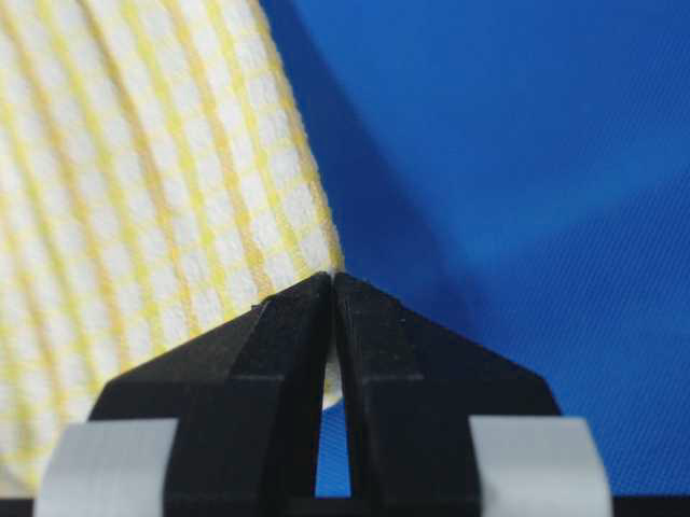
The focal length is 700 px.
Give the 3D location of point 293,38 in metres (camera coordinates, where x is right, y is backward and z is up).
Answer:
(-0.015, -0.227, 0.075)

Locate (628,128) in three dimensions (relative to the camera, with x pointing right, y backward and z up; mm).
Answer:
(83, -203, 41)

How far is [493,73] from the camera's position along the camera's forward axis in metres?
0.21

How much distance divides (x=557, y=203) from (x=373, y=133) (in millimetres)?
60

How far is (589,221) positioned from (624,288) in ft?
0.07

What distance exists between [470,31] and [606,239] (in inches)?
3.01

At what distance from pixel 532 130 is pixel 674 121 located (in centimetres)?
3.9

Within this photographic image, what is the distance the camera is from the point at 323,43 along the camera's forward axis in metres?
0.23

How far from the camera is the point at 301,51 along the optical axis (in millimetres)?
226

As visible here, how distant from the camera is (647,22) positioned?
0.21 m

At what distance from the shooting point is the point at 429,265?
0.21 m

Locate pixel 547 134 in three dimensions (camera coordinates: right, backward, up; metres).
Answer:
(0.061, -0.207, 0.040)

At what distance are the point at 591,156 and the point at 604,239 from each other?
2.5 centimetres

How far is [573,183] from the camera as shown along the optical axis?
0.666 feet

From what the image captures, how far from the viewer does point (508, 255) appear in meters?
0.20

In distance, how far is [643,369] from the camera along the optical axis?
192 millimetres

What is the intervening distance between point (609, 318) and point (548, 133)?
0.187ft

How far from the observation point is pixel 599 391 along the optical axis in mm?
193
